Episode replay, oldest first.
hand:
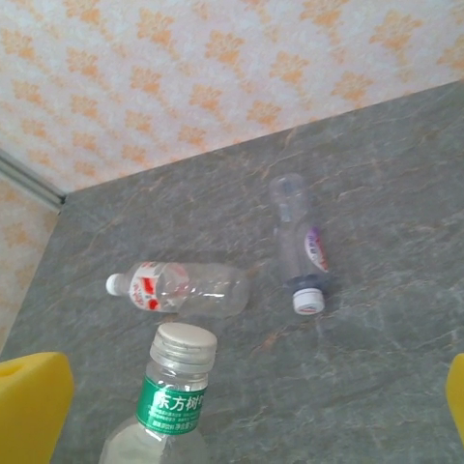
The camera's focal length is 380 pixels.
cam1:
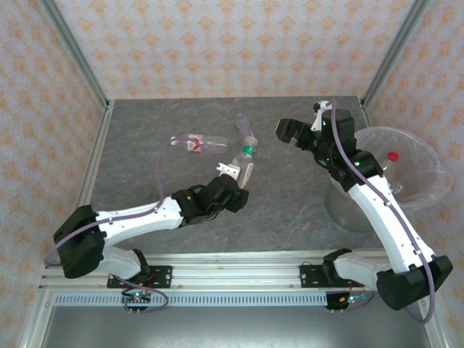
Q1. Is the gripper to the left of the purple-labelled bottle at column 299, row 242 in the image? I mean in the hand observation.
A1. Yep.

